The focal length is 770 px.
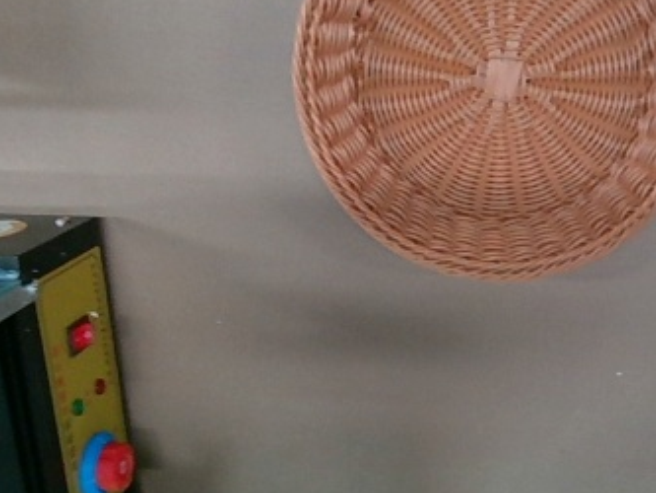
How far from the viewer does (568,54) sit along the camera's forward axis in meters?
0.547

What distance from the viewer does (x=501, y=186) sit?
582 millimetres

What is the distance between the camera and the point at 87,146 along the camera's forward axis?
2.186 ft

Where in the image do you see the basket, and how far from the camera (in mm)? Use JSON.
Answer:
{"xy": [507, 60], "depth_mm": 557}

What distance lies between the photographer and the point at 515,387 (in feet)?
2.110

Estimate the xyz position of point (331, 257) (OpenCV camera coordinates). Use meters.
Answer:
(0.005, 0.009, 0.646)

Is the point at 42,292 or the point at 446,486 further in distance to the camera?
the point at 446,486

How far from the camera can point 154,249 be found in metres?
0.680

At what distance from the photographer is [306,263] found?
0.652m

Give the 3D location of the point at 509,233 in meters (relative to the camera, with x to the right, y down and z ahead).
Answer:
(0.140, -0.010, 0.580)

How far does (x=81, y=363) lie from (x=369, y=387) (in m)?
0.236

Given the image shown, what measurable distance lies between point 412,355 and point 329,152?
198 mm

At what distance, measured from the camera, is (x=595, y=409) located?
63.2cm

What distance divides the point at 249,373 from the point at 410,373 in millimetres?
145

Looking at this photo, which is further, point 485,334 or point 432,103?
point 485,334

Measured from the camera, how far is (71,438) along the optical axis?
0.633 meters

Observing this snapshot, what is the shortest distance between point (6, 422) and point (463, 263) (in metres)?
0.357
